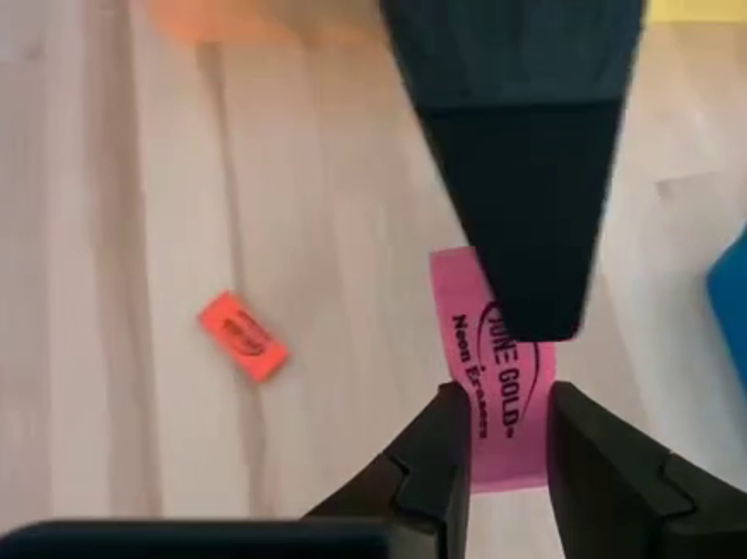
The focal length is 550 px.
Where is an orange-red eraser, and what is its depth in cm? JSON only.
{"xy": [260, 353], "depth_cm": 26.4}
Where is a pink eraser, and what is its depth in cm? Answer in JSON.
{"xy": [503, 368], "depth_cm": 10.0}
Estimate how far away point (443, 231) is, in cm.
29.8
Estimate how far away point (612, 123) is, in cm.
7.1
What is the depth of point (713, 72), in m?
0.35
